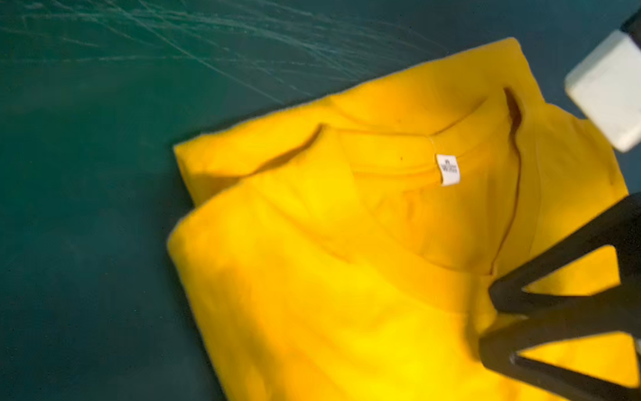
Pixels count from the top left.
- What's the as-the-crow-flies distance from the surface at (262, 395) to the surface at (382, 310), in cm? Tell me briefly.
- Looks like 6.1 cm.
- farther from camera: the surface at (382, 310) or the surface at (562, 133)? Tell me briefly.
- The surface at (562, 133), I'd say.
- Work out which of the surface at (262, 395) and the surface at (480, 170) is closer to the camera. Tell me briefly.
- The surface at (262, 395) sits closer.
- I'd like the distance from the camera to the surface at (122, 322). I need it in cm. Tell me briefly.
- The depth is 13.5 cm.
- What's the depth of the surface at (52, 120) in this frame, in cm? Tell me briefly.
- The camera is 14.7 cm from the surface at (52, 120).
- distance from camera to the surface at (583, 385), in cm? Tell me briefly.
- Its depth is about 15.6 cm.
